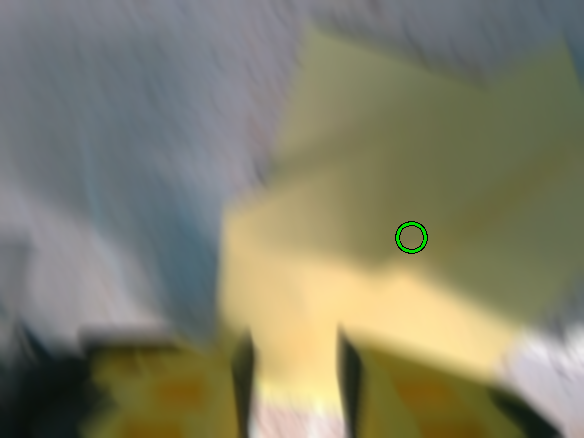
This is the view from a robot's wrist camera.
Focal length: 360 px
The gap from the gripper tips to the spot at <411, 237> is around 0.047 metres.
